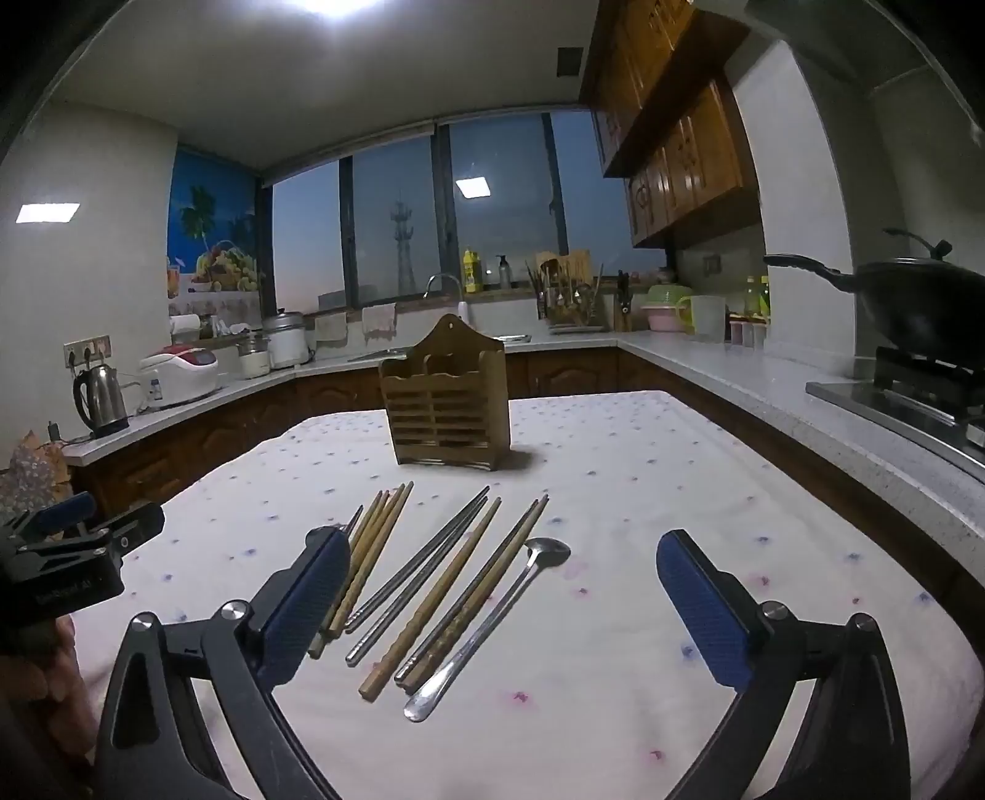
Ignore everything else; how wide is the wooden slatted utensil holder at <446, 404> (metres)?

0.156 metres

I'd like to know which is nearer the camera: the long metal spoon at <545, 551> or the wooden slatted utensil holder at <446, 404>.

The long metal spoon

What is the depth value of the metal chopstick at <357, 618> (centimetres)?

21.4 centimetres

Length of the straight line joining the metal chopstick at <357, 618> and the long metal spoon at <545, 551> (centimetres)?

14.6 centimetres

